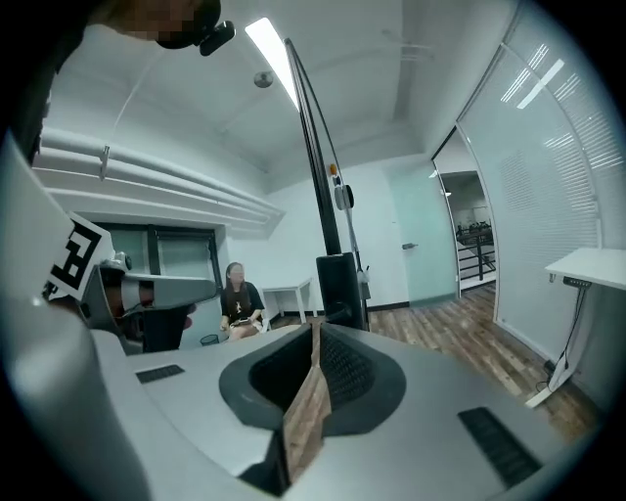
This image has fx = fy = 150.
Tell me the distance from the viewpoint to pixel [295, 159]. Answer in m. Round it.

2.71

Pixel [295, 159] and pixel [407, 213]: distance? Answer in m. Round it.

2.34

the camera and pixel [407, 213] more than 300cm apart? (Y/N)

N

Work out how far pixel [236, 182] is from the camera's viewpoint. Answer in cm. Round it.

218

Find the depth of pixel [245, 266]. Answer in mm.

2272

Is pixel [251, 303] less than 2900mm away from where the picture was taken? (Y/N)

Y

